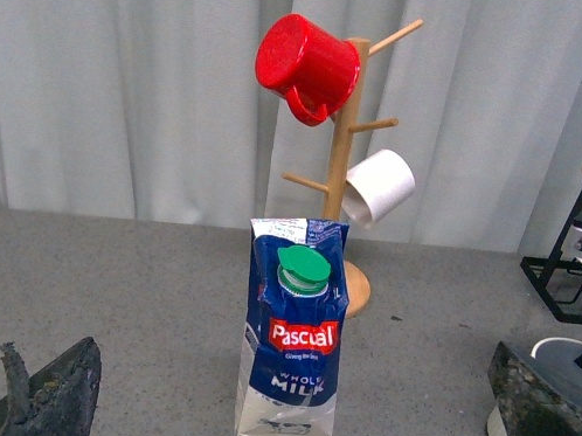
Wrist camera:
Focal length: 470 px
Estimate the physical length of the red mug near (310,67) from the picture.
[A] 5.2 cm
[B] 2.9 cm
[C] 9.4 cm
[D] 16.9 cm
[C] 9.4 cm
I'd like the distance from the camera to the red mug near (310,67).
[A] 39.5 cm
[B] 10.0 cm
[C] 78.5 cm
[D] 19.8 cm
[A] 39.5 cm
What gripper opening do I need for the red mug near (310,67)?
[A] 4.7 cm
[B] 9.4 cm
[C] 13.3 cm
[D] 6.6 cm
[D] 6.6 cm
